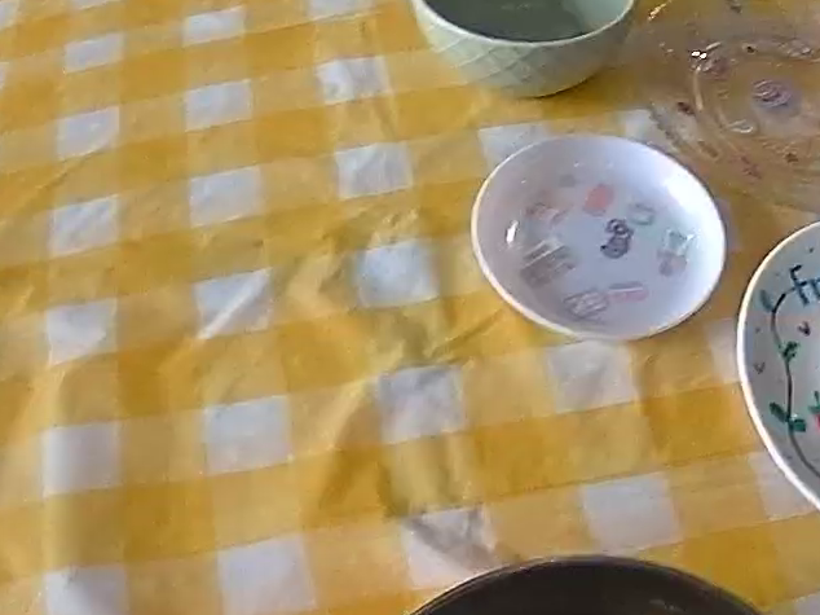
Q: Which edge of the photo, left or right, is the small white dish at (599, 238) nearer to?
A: right
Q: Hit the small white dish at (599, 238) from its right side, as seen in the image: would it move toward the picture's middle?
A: yes
